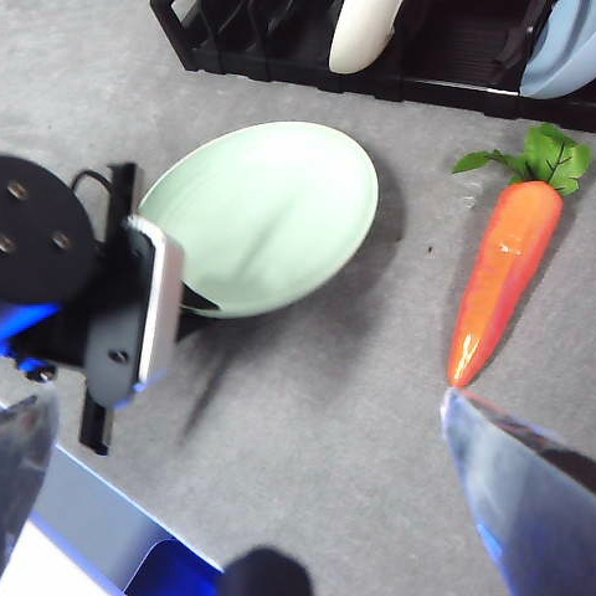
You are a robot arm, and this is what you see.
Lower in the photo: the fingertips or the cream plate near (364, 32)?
the fingertips
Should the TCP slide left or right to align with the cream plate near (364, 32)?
right
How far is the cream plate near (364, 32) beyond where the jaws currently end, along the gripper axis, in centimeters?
around 31.1cm
